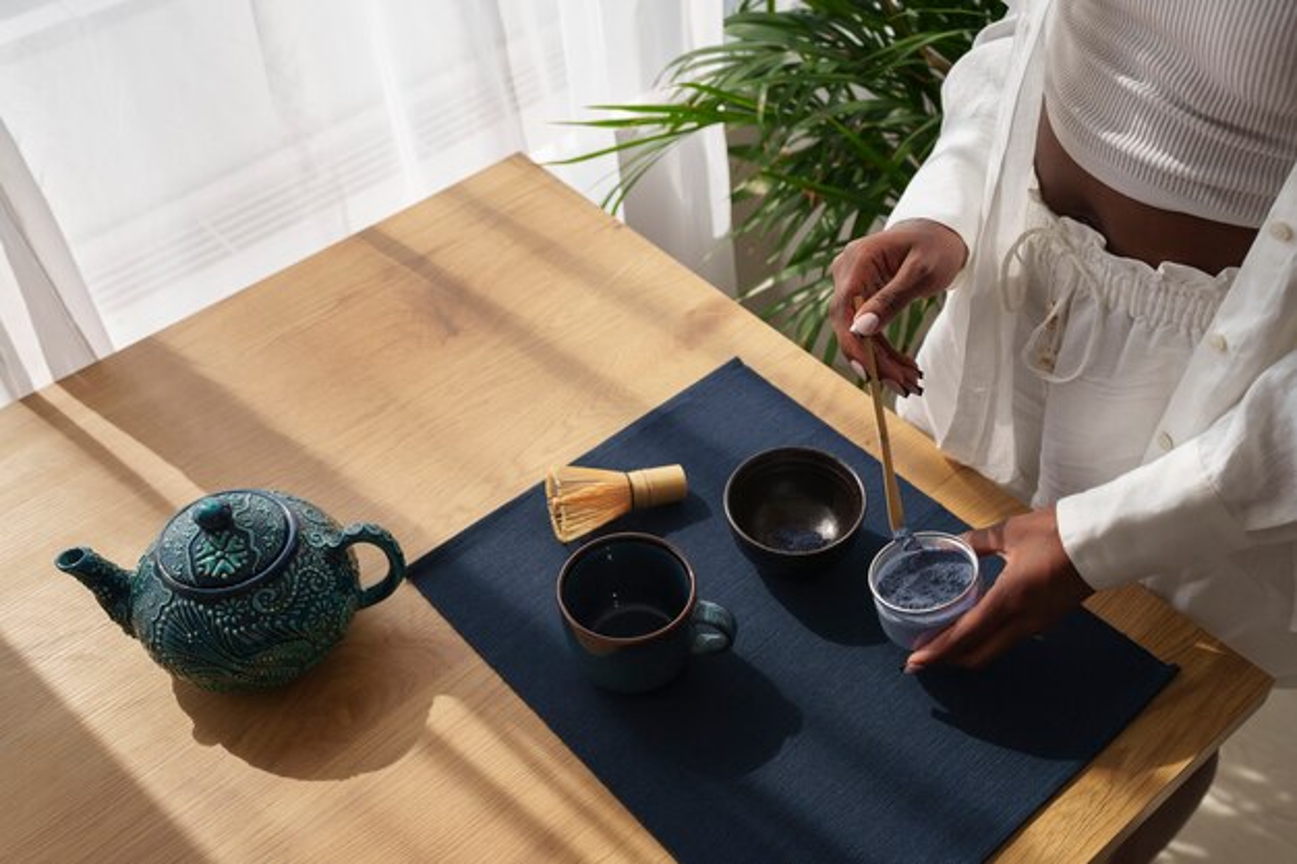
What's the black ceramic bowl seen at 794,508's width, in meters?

0.10 m.

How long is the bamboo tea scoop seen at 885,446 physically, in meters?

0.18 m.

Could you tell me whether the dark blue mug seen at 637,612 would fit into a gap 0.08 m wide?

No.

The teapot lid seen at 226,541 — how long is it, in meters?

0.09 m.

